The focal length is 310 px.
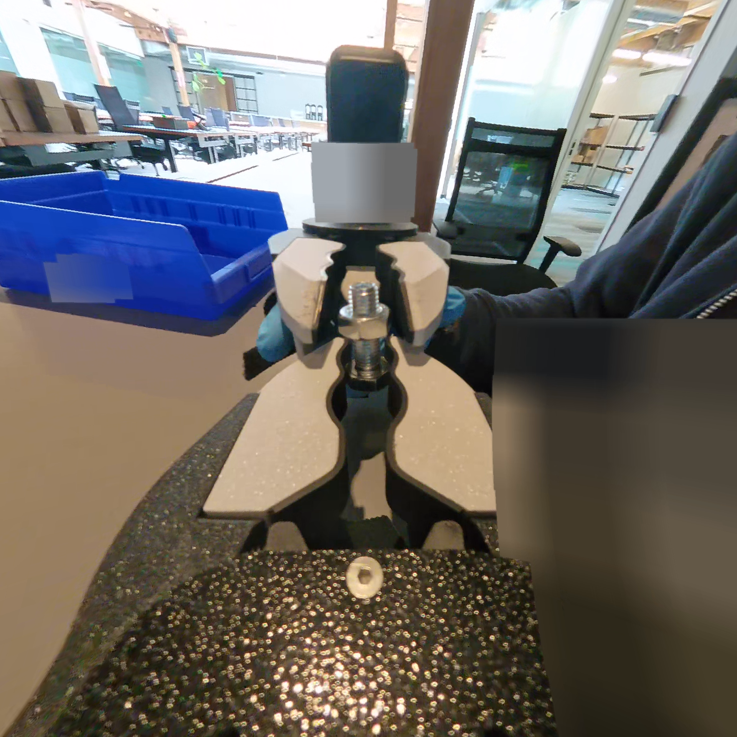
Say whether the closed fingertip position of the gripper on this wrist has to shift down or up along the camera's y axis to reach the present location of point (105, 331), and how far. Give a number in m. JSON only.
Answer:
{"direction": "up", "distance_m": 0.025}

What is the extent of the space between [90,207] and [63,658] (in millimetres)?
606

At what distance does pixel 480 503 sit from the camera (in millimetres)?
64

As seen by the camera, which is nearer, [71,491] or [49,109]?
[71,491]

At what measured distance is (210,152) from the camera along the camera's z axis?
3.964m

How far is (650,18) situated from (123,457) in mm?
7044

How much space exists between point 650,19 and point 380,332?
6.979m

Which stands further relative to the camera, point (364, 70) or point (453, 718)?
point (364, 70)

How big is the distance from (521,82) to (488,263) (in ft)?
9.751

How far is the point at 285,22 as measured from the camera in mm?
4848

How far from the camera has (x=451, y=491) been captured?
6.6 centimetres

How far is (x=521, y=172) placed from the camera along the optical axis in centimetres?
142.4

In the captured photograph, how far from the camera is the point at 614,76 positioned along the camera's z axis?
4.433 metres

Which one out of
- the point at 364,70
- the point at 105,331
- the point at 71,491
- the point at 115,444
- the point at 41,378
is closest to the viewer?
the point at 364,70

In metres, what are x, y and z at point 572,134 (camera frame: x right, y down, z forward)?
(1.579, -1.814, 2.398)

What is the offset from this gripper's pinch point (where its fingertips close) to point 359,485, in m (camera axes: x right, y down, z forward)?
(-0.005, 0.088, 0.059)

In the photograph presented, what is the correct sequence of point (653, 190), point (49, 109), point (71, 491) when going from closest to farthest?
point (71, 491) < point (653, 190) < point (49, 109)

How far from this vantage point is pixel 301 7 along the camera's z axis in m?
4.740

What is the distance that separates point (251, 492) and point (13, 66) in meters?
7.201

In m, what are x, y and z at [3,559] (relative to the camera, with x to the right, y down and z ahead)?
(-0.180, 0.094, 0.153)

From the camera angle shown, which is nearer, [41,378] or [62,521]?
[62,521]

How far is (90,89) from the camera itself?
4479mm

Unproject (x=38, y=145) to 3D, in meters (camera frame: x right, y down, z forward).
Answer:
(-1.860, -1.257, 1.742)

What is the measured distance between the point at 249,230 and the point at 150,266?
0.193 meters

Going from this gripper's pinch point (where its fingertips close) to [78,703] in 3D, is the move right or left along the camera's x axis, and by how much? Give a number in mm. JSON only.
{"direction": "left", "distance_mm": 35}

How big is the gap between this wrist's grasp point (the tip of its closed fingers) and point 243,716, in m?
0.119

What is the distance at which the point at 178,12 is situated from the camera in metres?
4.679
